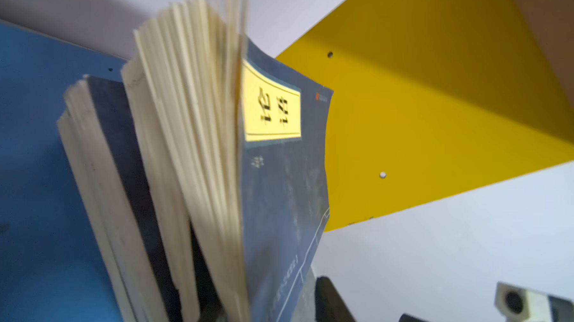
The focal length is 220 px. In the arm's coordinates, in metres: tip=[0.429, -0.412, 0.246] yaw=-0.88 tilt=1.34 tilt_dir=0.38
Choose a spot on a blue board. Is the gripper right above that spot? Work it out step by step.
Blue board: at (41, 310)
Going straight down, the gripper lands at: (162, 317)
Gap right in the image ≈ -0.058 m
Gap up in the image ≈ -0.004 m
Image right, in the arm's axes = (cos(yaw), sin(yaw)) = (cos(-0.88), sin(-0.88)) = (0.637, -0.771)
Image up, in the arm's axes = (-sin(yaw), cos(yaw)) = (0.771, 0.637)
Move = gap right × image right + gap up × image up = -0.058 × (0.637, -0.771) + (-0.004) × (0.771, 0.637) = (-0.040, 0.042) m
Target = tip + move = (0.429, -0.412) + (-0.040, 0.042) = (0.389, -0.370) m
Distance to move = √((-0.040)² + 0.042²) = 0.058 m
Lined up (within 0.02 m)? 0.058 ≥ 0.02, so no
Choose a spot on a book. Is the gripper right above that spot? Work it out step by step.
Book: at (239, 111)
Going straight down, the gripper lands at: (162, 317)
Gap right in the image ≈ -0.055 m, ignoring height (the point only appears right of the landing spot because of the viewpoint)
Gap up in the image ≈ 0.035 m
Image right, in the arm's axes = (cos(yaw), sin(yaw)) = (cos(-0.88), sin(-0.88)) = (0.637, -0.771)
Image up, in the arm's axes = (-sin(yaw), cos(yaw)) = (0.771, 0.637)
Move = gap right × image right + gap up × image up = -0.055 × (0.637, -0.771) + 0.035 × (0.771, 0.637) = (-0.008, 0.065) m
Target = tip + move = (0.429, -0.412) + (-0.008, 0.065) = (0.421, -0.347) m
Distance to move = √((-0.008)² + 0.065²) = 0.065 m
Lined up (within 0.02 m)? 0.065 ≥ 0.02, so no
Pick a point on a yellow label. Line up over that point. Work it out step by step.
Yellow label: at (271, 102)
Going straight down, the gripper lands at: (162, 317)
Gap right in the image ≈ -0.036 m, ignoring height (the point only appears right of the landing spot because of the viewpoint)
Gap up in the image ≈ 0.066 m
Image right, in the arm's axes = (cos(yaw), sin(yaw)) = (cos(-0.88), sin(-0.88)) = (0.637, -0.771)
Image up, in the arm's axes = (-sin(yaw), cos(yaw)) = (0.771, 0.637)
Move = gap right × image right + gap up × image up = -0.036 × (0.637, -0.771) + 0.066 × (0.771, 0.637) = (0.028, 0.070) m
Target = tip + move = (0.429, -0.412) + (0.028, 0.070) = (0.457, -0.342) m
Distance to move = √(0.028² + 0.070²) = 0.075 m
Already lined up (within 0.02 m)? 0.075 ≥ 0.02, so no
